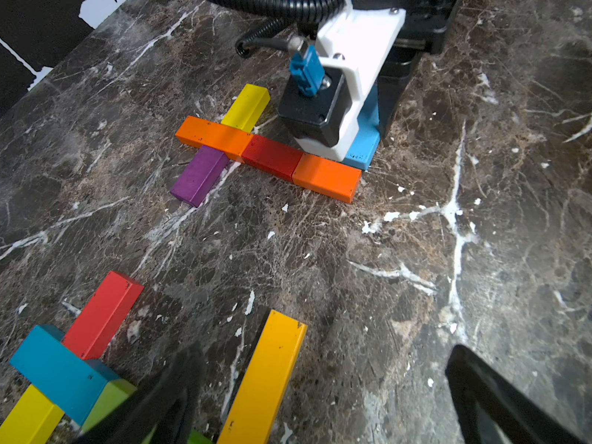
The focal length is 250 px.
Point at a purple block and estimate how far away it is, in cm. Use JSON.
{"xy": [201, 173], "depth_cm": 25.3}
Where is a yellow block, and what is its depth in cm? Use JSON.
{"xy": [261, 392], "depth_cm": 17.1}
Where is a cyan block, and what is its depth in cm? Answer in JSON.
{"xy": [71, 380], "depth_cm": 18.8}
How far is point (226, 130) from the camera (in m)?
0.271
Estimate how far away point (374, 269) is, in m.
0.209
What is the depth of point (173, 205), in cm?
25.8
